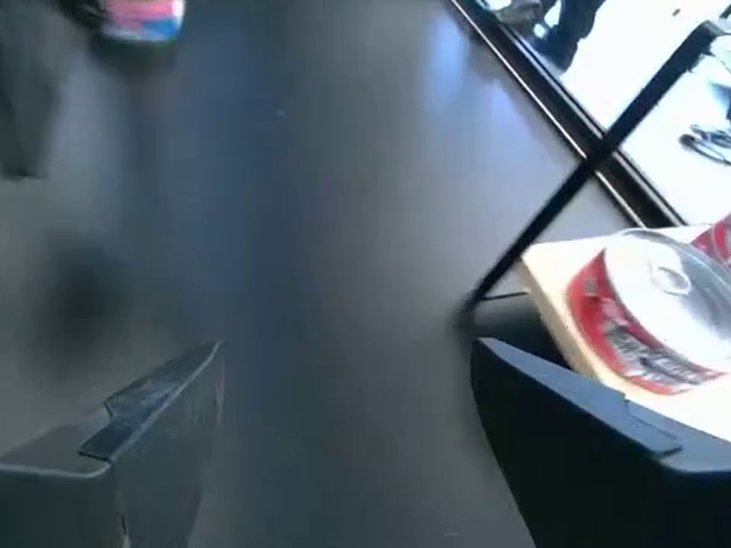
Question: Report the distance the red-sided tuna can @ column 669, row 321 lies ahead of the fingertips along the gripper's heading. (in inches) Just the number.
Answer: 4.7

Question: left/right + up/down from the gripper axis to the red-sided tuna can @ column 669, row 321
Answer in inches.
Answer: 6.5 to the right, 1.9 down

